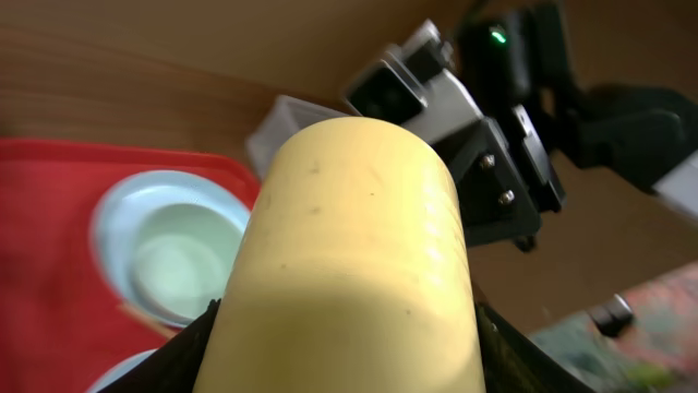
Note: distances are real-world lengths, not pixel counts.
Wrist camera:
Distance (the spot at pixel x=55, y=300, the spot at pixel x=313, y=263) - 12.0 inches
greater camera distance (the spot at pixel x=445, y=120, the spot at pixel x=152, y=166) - the spot at pixel x=152, y=166
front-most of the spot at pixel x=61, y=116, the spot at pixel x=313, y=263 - the spot at pixel x=313, y=263
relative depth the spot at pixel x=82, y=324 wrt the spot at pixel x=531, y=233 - 3.9 inches
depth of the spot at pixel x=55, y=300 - 10.8 inches
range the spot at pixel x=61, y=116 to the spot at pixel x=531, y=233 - 17.9 inches
